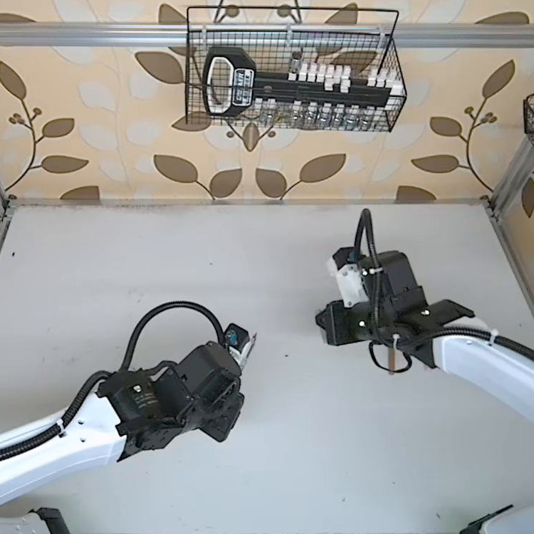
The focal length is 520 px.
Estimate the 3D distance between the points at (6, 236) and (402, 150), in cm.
89.7
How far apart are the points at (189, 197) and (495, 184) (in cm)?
71.4
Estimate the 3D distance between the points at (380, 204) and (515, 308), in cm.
36.5
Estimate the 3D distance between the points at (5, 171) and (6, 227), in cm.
12.9
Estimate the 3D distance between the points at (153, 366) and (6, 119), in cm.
72.7
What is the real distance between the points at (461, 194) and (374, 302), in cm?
67.8
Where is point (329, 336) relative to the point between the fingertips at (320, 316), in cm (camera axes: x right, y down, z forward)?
-0.7, 1.7, -10.8
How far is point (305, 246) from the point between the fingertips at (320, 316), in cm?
13.3
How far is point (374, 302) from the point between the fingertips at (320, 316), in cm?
19.2
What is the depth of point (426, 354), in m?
0.626
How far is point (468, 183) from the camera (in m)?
1.214
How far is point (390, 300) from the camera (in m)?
0.693
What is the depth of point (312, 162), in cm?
117.1
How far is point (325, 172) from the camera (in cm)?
119.1
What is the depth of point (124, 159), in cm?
117.4
